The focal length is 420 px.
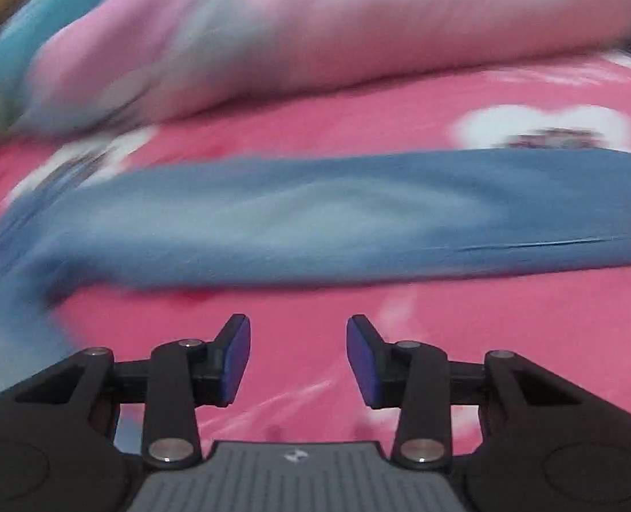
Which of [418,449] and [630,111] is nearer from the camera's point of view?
[418,449]

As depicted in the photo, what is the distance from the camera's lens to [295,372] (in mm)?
259

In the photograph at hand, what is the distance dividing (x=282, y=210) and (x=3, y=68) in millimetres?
713

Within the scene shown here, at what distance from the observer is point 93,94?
0.563 metres

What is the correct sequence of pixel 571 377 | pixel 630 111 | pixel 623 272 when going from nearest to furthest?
pixel 571 377
pixel 623 272
pixel 630 111

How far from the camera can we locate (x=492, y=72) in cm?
51.9

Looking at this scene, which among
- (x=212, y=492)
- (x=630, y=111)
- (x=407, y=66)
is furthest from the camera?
(x=407, y=66)

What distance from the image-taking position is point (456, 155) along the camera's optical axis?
38.9 centimetres

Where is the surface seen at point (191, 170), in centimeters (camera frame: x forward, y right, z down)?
(46.8, -14.1, -9.7)

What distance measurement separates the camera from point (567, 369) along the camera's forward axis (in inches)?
8.40

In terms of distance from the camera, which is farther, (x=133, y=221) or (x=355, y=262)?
(x=133, y=221)

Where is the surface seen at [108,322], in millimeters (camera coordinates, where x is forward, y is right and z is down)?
(321, -169, 57)

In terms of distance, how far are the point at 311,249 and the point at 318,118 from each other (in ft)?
0.798

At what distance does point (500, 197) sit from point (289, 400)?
23.5 cm

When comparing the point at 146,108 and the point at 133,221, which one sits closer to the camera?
the point at 133,221

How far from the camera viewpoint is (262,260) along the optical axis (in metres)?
0.329

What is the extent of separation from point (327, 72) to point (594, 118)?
34.4 centimetres

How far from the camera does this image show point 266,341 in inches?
11.15

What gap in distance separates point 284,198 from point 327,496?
0.355 meters

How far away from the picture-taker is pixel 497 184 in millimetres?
348

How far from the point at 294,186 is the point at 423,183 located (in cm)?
12.3

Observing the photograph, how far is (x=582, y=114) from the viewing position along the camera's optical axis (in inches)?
16.10

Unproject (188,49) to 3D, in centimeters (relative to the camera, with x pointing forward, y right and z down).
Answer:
(49.8, -16.6, -27.1)
